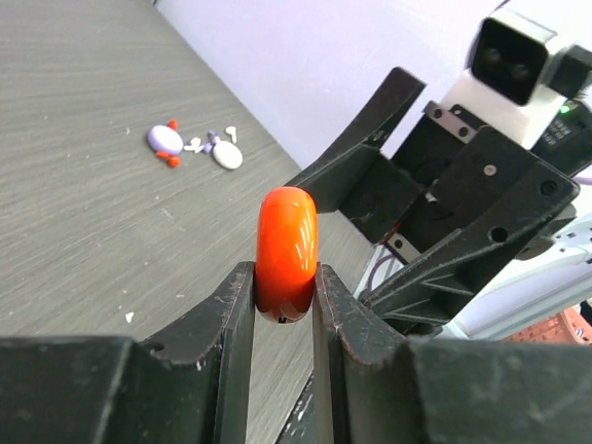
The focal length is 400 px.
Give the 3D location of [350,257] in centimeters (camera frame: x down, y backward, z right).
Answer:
(6.5, -73.5, 9.9)

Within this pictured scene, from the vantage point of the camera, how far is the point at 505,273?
50.4 cm

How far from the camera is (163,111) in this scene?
617 millimetres

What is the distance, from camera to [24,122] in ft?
1.407

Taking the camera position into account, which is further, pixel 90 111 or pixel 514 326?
pixel 514 326

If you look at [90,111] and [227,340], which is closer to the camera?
[227,340]

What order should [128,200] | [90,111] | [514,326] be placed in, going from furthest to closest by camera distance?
[514,326] → [90,111] → [128,200]

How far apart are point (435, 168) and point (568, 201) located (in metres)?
0.078

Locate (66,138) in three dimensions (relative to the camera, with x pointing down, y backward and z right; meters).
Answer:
(-0.097, -0.456, -0.266)

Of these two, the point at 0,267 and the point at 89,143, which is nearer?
the point at 0,267

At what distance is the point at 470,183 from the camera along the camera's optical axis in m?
0.232

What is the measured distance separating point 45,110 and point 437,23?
61.8 cm

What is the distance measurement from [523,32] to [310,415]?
41.6 centimetres

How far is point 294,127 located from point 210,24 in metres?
0.278

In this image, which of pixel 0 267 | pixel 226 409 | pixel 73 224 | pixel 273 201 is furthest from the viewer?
pixel 73 224

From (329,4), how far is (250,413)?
691 mm

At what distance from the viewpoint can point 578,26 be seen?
0.652 feet

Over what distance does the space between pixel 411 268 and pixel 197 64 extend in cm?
72.5

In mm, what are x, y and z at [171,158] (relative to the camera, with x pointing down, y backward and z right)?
(-86, -547, -171)

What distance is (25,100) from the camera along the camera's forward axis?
448mm

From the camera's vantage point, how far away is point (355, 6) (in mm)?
727

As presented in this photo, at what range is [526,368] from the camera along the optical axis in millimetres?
33

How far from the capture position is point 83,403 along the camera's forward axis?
0.031 metres
